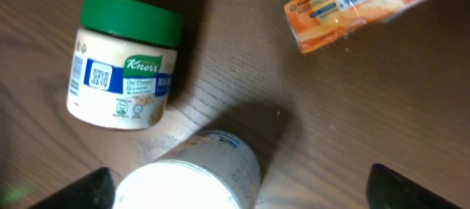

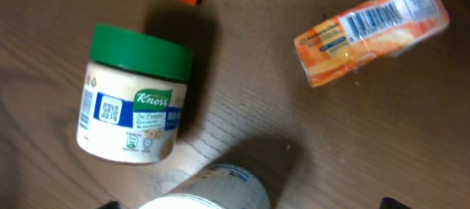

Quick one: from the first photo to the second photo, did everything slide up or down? Down.
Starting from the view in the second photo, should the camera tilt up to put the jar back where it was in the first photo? No.
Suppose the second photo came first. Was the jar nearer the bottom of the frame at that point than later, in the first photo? Yes.
